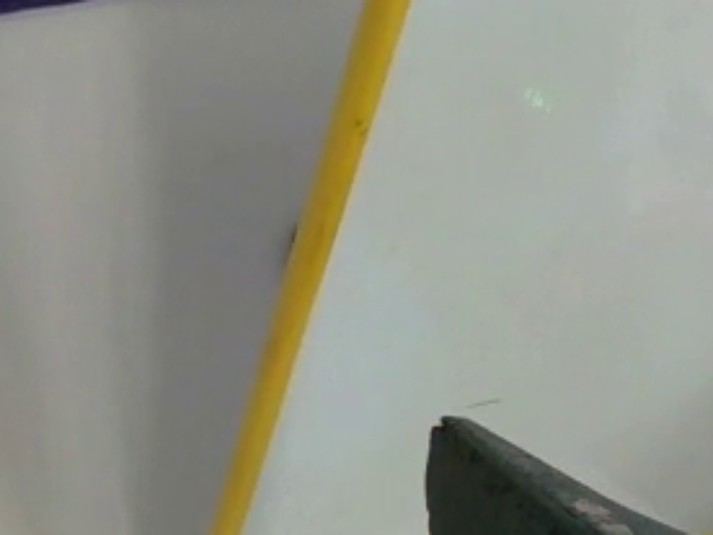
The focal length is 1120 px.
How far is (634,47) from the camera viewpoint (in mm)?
240

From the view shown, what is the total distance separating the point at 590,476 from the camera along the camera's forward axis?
0.354 metres

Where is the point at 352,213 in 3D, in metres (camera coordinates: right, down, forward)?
(-0.002, -0.010, 0.218)

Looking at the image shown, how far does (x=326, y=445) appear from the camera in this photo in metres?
0.262

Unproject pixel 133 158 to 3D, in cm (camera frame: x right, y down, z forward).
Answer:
(-7.9, -3.8, 38.6)

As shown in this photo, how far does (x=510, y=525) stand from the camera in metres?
0.122

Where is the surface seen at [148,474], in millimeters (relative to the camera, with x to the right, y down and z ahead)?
(-67, 67, 353)

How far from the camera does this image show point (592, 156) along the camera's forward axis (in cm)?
25.3

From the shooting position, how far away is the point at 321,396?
0.811 feet

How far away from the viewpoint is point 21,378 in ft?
1.113

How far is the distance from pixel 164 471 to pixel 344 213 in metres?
0.170

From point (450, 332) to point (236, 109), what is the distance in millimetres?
184

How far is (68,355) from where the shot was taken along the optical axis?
0.350 meters

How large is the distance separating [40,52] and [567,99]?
0.691ft

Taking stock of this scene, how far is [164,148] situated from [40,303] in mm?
77

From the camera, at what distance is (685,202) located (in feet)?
0.936
